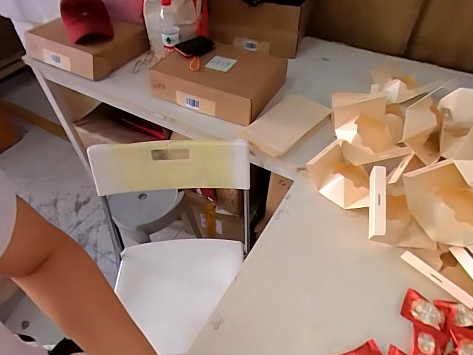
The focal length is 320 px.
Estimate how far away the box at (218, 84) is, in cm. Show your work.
Endpoints: (151, 66), (274, 96)
Actual size ≈ 40.1 cm
Apparent size = √((274 - 151)² + (96 - 66)²) = 127 px
Depth = focal length · actual size / apparent size = 320 · 40.1 / 127 = 101.0 cm
